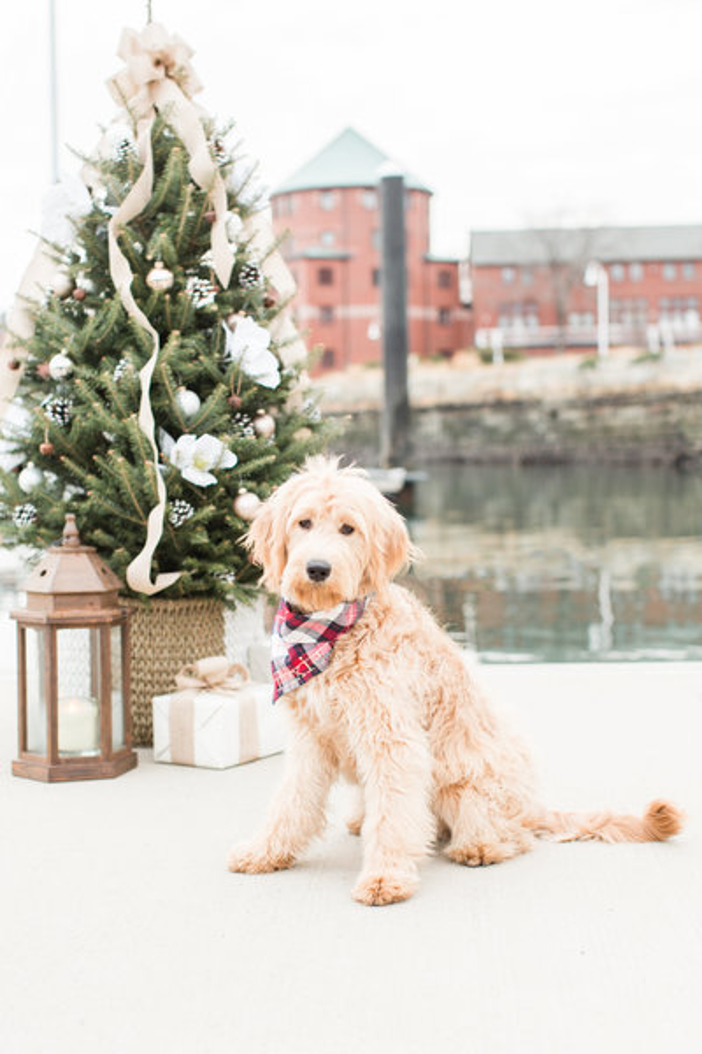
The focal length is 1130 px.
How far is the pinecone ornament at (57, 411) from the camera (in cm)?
312.9
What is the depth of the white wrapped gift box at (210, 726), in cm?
298.6
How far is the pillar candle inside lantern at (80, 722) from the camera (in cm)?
289.1
